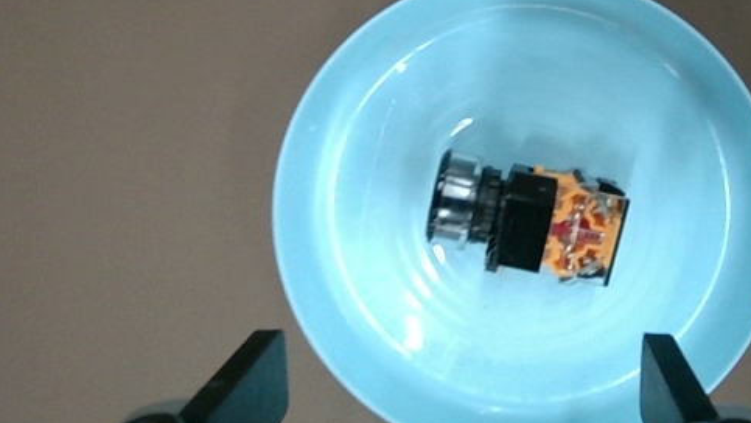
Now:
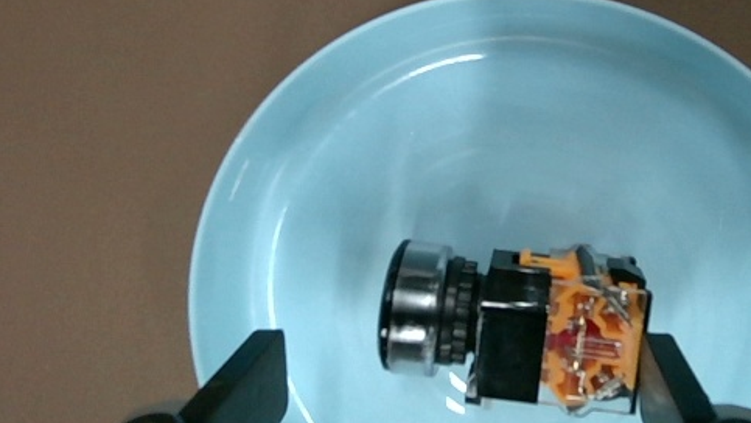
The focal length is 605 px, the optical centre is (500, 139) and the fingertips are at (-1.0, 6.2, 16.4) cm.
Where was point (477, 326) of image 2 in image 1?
[500, 215]
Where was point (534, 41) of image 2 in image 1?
[549, 9]
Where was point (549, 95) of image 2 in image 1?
[560, 52]
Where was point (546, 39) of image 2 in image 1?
[559, 9]
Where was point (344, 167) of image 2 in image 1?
[399, 98]
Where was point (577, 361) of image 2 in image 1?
[571, 245]
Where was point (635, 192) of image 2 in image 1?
[620, 132]
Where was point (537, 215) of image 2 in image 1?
[546, 143]
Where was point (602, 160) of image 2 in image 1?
[598, 106]
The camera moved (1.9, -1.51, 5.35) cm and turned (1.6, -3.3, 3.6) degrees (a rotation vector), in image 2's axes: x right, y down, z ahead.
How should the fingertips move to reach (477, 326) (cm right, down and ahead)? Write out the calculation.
In image 1: (500, 215)
Lens distortion: small
Without the rotation = (500, 215) rotated by (-1.6, 3.3, -3.6) degrees = (540, 231)
Shift in y = 231 - 326 = -95 px
Pixels from centre = 231 - 139 = 92 px
Depth = (focal length · move down - pixels from centre · move ahead) / shift = (605 · (-1.51) - 92 · 5.35) / (-95) = (-913.55 - 492.2) / (-95) = -1405.75 / (-95) = 14.8 cm
Right of the camera = (x - centre x) · depth / focal length = (477 - 500) · 14.8 / 605 = -0.6 cm
Down from the camera = (y - centre y) · depth / focal length = (326 - 139) · 14.8 / 605 = 4.6 cm
Offset = (right, down, depth) - fingertips = (-0.6, 4.6, 14.8) - (-1.0, 6.2, 16.4) = (0.4, -1.6, -1.6) cm
Between the fingers? maybe
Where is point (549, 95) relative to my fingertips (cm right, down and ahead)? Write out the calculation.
In image 1: (560, 52)
Lens distortion: small
Without the rotation = (560, 52) rotated by (-1.6, 3.3, -3.6) degrees = (590, 64)
Shift in x = 590 - 549 = 41 px
Pixels from centre = 590 - 500 = 90 px
Depth = (focal length · move right - pixels from centre · move ahead) / shift = (605 · 1.9 - 90 · 5.35) / 41 = (1149.5 - 481.5) / 41 = 668 / 41 = 16.3 cm
Right of the camera = (x - centre x) · depth / focal length = (549 - 500) · 16.3 / 605 = 1.3 cm
Down from the camera = (y - centre y) · depth / focal length = (95 - 139) · 16.3 / 605 = -1.2 cm
Offset = (right, down, depth) - fingertips = (1.3, -1.2, 16.3) - (-1.0, 6.2, 16.4) = (2.3, -7.4, -0.1) cm
Between the fingers? no
